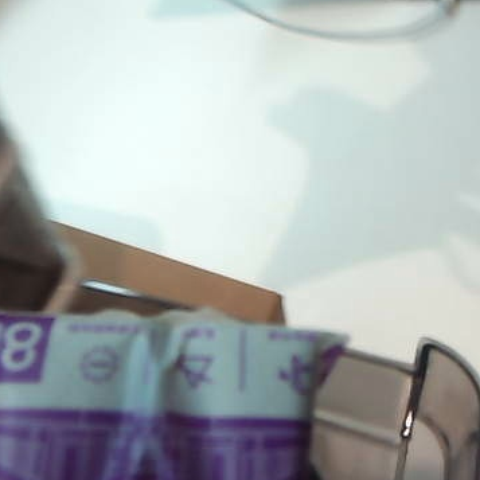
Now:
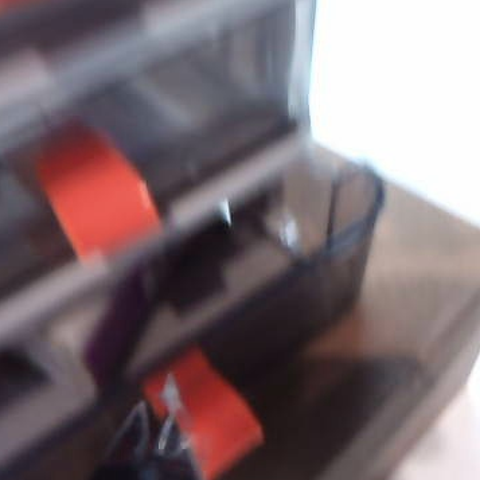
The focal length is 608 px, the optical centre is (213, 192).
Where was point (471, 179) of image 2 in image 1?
[265, 207]
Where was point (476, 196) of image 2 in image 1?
[272, 221]
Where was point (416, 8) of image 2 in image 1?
[192, 55]
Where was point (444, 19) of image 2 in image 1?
[217, 61]
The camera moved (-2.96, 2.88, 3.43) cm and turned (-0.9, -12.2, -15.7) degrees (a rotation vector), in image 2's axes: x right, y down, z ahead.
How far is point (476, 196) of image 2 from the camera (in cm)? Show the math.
Match in image 1: (272, 221)
Lens distortion: small
Without the rotation = (272, 221) rotated by (0.9, 12.2, 15.7) degrees = (396, 246)
Disparity in x = 396 - 476 = -80 px
Pixels from centre = 396 - 213 = 183 px
Depth = (focal length * move right - pixels from centre * move ahead) / disparity = (608 * (-2.96) - 183 * 3.43) / (-80) = (-1799.68 - 627.69) / (-80) = -2427.37 / (-80) = 30.3 cm
